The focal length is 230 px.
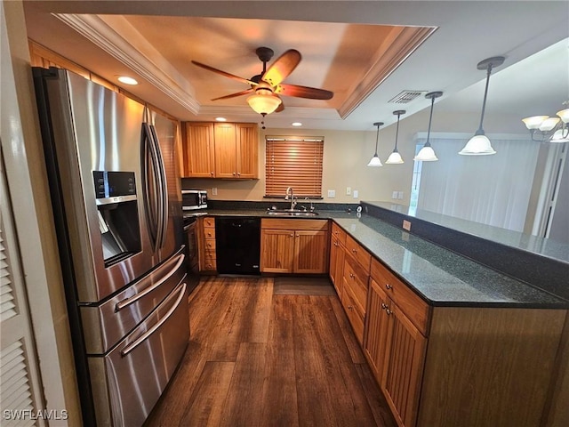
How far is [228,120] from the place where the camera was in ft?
10.6

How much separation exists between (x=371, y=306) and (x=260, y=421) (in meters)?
1.01

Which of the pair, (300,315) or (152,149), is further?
(300,315)

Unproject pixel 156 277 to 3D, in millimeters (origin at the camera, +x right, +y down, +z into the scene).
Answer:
(-781, 392, 1398)

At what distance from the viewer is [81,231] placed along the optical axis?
3.17ft

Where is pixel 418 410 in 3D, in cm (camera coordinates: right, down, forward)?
(63, 93, 109)

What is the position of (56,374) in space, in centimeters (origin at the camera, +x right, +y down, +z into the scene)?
(-91, 64, 92)

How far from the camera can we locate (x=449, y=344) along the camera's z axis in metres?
1.04

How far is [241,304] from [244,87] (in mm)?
2535

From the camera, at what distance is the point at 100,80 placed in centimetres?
186

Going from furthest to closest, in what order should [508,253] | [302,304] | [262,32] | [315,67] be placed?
[302,304]
[315,67]
[262,32]
[508,253]

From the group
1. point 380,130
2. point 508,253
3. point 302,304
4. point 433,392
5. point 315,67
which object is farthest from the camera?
point 380,130

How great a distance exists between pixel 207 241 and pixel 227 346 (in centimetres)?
158

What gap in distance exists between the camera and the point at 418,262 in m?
1.45

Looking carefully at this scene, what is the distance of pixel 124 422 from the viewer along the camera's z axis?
115 centimetres

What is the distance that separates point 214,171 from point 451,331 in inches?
125

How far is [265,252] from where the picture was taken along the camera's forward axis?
10.6 ft

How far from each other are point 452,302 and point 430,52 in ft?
4.49

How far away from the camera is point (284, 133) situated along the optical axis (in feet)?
11.7

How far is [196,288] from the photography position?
2973 mm

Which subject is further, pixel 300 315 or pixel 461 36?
pixel 300 315

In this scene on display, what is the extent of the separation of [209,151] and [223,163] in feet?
0.85

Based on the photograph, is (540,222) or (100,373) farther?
(540,222)
